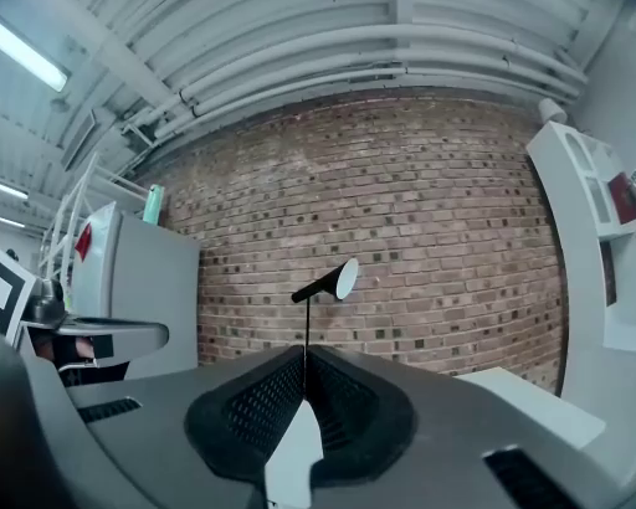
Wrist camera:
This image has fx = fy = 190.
In this image, the depth of the spot at pixel [364, 155] is roughly 38 inches.
In the depth comparison of the spot at pixel [224, 150] and the spot at pixel [220, 309], the closer one is the spot at pixel [220, 309].
The z-distance from the camera to the spot at pixel [420, 127] is 37 inches.
